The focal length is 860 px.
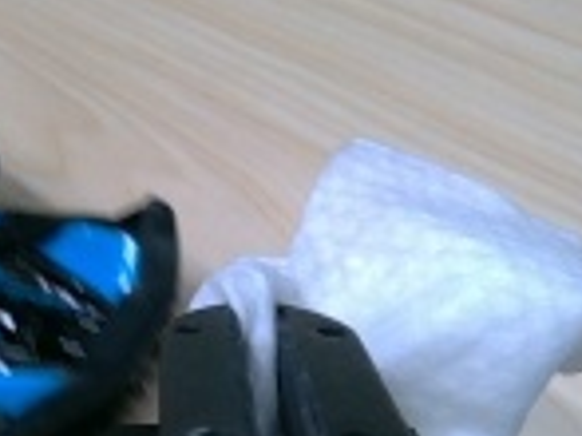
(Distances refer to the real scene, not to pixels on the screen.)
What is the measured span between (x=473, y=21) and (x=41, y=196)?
14.5cm

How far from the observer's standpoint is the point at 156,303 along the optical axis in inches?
7.12

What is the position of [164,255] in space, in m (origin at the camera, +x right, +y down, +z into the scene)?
(-0.028, 0.008, 0.187)

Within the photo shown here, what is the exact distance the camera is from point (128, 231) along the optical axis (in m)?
0.192

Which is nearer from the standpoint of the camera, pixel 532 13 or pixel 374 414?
pixel 374 414

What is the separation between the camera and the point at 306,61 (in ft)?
0.935

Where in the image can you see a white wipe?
(453, 291)

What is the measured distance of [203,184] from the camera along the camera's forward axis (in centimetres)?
24.9

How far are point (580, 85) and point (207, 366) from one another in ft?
0.657

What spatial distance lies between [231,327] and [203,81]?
198 millimetres

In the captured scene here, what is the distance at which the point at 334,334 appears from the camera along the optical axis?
0.097 metres

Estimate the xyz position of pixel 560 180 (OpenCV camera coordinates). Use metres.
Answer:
(0.067, -0.009, 0.233)

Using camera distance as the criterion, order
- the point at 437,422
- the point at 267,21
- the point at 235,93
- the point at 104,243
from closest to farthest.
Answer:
the point at 437,422 < the point at 104,243 < the point at 235,93 < the point at 267,21

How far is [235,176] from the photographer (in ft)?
0.820

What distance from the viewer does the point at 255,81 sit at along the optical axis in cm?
28.1

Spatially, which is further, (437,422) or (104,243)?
(104,243)

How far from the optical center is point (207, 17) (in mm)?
312

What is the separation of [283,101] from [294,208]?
48 millimetres
